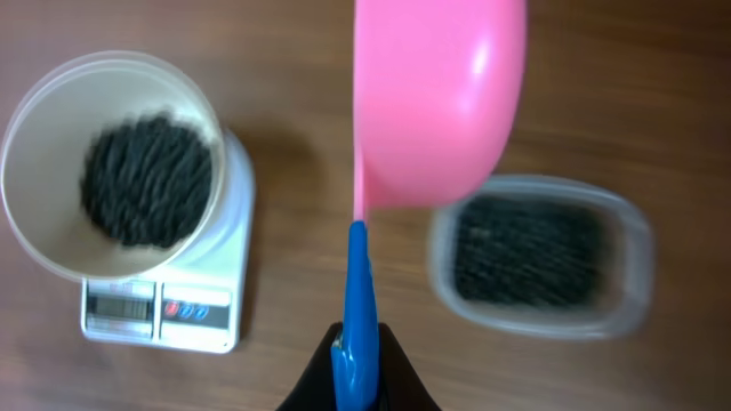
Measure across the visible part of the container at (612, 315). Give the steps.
True size ~ 12.3 cm
Edge pixels: (533, 334), (550, 177)
Size in pixels = sqrt((550 - 533)**2 + (334 - 177)**2) = 158 px
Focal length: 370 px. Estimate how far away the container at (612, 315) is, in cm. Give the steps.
Depth = focal length * true size / size in pixels = 370 * 12.3 / 158 = 28.8 cm
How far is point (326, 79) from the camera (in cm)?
37.7
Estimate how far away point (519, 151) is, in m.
0.366
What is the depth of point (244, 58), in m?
0.381
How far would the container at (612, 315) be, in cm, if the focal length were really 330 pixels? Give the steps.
Depth = focal length * true size / size in pixels = 330 * 12.3 / 158 = 25.7 cm
